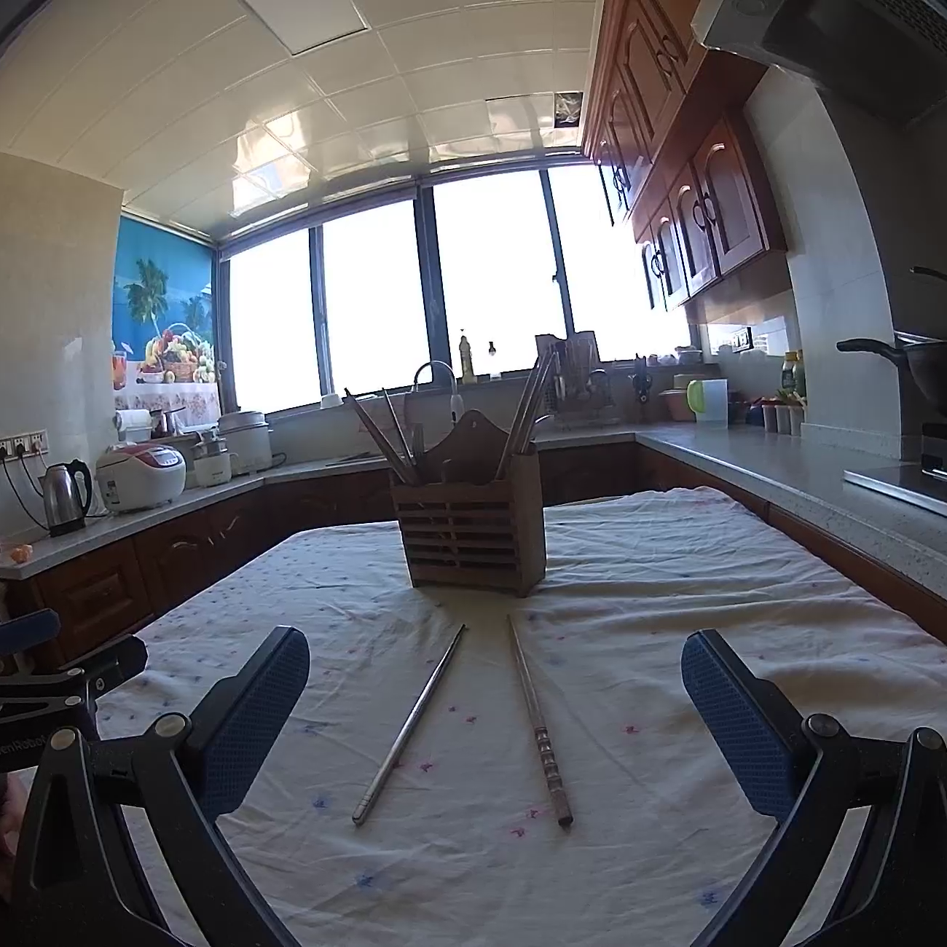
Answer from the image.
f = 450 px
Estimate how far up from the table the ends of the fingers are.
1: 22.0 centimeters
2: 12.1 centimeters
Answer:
2
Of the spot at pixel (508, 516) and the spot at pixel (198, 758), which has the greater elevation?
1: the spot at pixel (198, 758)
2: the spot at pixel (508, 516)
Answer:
1
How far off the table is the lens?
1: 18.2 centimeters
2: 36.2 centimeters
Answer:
1
